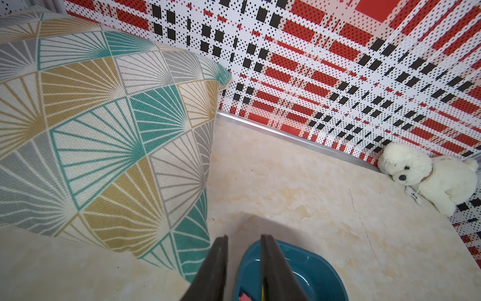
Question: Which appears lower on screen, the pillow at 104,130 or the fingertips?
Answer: In the frame, the fingertips appear lower than the pillow at 104,130.

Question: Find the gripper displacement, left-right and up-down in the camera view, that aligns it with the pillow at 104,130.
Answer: 13.9 cm to the left and 2.7 cm up.

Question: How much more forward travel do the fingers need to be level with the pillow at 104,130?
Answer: That'd be 9.7 cm.

